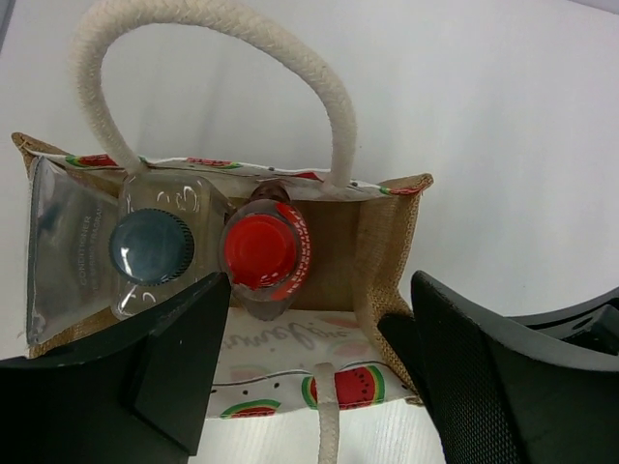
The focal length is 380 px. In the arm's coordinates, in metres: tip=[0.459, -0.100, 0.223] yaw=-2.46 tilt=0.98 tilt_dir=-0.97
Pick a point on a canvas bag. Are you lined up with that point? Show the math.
Canvas bag: pixel (330, 319)
Going straight down, the gripper lands at: (309, 279)
Gap right in the image ≈ 0.026 m
Gap up in the image ≈ -0.034 m
Image right, in the arm's axes = (cos(yaw), sin(yaw)) = (cos(-2.46), sin(-2.46)) = (-0.777, -0.630)
Image up, in the arm's axes = (-sin(yaw), cos(yaw)) = (0.630, -0.777)
Move = gap right · image right + gap up · image up = 0.026 · (-0.777, -0.630) + (-0.034) · (0.630, -0.777) = (-0.042, 0.010) m
Goal = tip + move = (0.459, -0.100) + (-0.042, 0.010) = (0.417, -0.090) m
Distance to move = √((-0.042)² + 0.010²) = 0.043 m
Lined up (within 0.02 m)? 0.043 ≥ 0.02, so no
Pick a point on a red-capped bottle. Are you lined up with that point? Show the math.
Red-capped bottle: pixel (265, 246)
Going straight down, the gripper lands at: (309, 279)
Gap right in the image ≈ -0.019 m
Gap up in the image ≈ 0.013 m
Image right, in the arm's axes = (cos(yaw), sin(yaw)) = (cos(-2.46), sin(-2.46)) = (-0.777, -0.630)
Image up, in the arm's axes = (-sin(yaw), cos(yaw)) = (0.630, -0.777)
Move = gap right · image right + gap up · image up = -0.019 · (-0.777, -0.630) + 0.013 · (0.630, -0.777) = (0.023, 0.002) m
Goal = tip + move = (0.459, -0.100) + (0.023, 0.002) = (0.482, -0.098) m
Distance to move = √(0.023² + 0.002²) = 0.023 m
Lined up (within 0.02 m)? 0.023 ≥ 0.02, so no
